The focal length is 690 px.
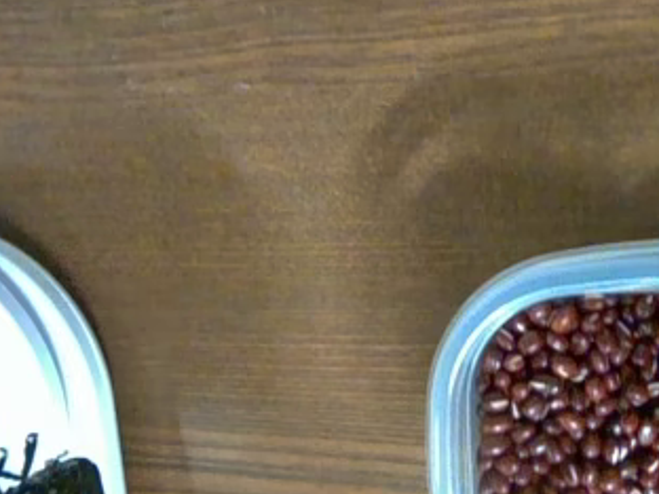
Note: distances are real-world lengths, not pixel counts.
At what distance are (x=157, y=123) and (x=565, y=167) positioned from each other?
6.23 inches

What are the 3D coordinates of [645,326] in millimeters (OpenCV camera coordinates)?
(90, 23, 184)

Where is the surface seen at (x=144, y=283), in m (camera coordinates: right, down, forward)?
(-0.072, 0.015, 0.291)

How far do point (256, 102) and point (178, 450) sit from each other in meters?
0.145

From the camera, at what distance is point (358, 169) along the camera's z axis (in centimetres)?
25.8

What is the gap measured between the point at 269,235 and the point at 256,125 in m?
0.042

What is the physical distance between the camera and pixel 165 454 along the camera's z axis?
0.296 m

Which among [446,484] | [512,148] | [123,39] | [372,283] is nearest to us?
[446,484]

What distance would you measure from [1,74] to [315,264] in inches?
6.02

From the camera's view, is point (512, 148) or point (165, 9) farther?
point (165, 9)

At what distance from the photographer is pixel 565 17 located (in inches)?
9.03

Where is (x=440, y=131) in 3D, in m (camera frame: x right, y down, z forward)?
(0.041, -0.042, 0.247)

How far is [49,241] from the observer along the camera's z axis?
303mm

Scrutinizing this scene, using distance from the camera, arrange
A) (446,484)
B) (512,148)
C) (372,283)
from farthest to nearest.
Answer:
(372,283) > (512,148) > (446,484)

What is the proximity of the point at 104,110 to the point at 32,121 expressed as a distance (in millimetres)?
33

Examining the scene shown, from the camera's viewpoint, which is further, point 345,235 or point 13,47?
point 13,47

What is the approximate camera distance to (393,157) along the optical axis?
253 mm

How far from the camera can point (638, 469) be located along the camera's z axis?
0.621 ft

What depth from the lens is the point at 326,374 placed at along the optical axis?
10.63 inches

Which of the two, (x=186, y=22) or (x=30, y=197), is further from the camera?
(x=30, y=197)

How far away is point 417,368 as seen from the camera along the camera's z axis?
0.258 metres

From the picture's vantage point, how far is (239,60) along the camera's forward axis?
0.270 meters

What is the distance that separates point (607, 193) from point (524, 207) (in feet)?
0.097
